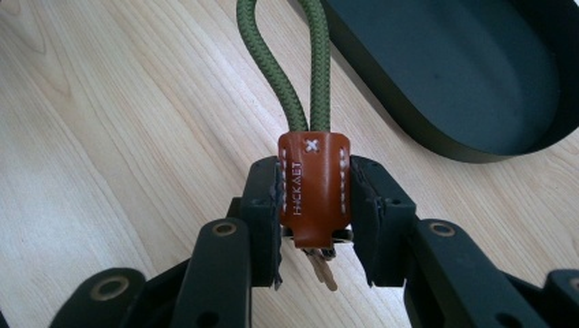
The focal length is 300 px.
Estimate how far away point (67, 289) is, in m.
0.186
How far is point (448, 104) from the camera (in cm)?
22.6
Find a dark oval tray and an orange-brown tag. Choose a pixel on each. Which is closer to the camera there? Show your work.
Dark oval tray: pixel (464, 64), depth ~ 23.4 cm
Orange-brown tag: pixel (314, 152), depth ~ 9.3 cm
Depths: 9.3 < 23.4
Closer: orange-brown tag
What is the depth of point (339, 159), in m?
0.095
